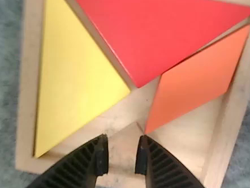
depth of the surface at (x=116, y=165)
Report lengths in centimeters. 15.4 cm
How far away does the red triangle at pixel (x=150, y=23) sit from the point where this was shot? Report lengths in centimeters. 12.8 cm
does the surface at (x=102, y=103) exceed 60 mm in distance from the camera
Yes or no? yes
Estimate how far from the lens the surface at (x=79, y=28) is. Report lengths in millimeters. 130 mm
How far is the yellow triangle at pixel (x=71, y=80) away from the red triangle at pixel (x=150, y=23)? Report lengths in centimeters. 5.0 cm
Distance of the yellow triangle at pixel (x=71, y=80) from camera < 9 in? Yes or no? yes
